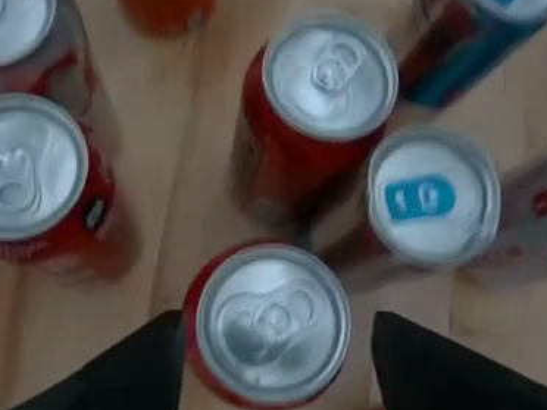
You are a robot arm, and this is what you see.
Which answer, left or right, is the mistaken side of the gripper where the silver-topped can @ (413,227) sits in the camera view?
left
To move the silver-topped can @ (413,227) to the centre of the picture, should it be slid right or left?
left
